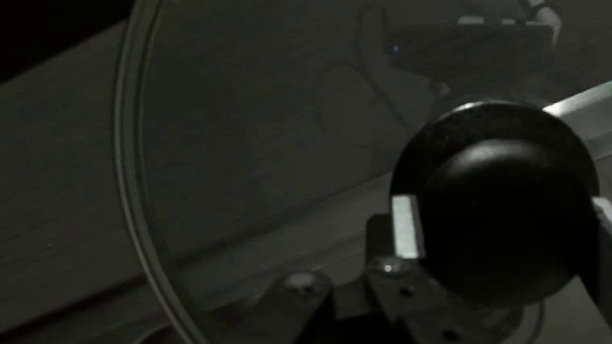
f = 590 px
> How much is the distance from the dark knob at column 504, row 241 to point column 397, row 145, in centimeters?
13.9 cm
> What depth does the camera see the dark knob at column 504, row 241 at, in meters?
0.152 m
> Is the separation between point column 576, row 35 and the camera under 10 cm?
no
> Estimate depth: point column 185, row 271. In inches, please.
13.2 in
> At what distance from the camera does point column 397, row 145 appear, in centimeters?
28.7 cm
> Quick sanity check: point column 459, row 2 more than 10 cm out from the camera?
yes
